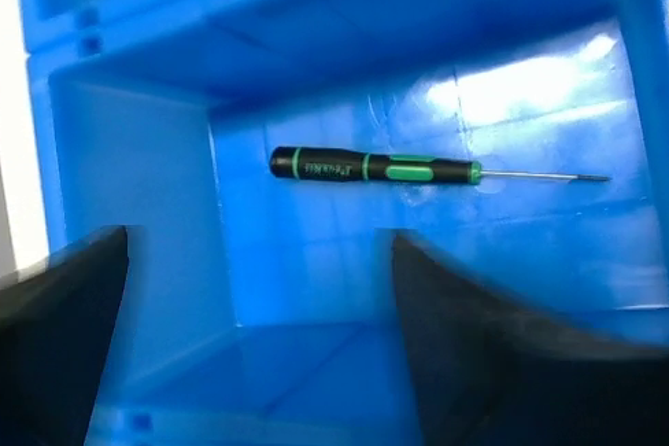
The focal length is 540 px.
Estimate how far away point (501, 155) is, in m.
0.239
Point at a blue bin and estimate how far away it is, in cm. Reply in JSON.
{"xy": [503, 6], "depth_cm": 21.0}
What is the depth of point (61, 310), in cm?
10.5
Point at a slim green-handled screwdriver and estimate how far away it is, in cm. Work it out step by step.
Position in the image: (309, 163)
Opposite edges: (270, 162), (608, 177)
Size in pixels = √((608 - 270)² + (177 - 162)²) = 338 px
Real size ≈ 15.4 cm
Depth = focal length · real size / size in pixels = 540 · 15.4 / 338 = 24.6 cm
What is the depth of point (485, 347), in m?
0.079
